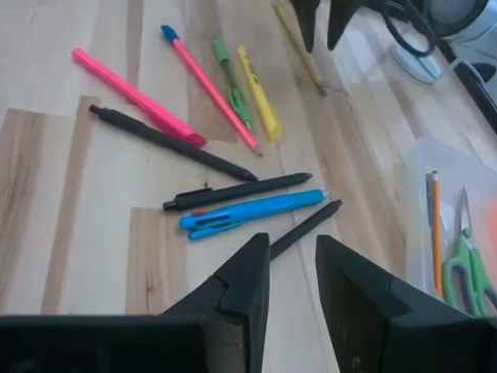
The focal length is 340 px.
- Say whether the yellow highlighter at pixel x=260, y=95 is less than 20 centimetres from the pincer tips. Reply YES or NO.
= NO.
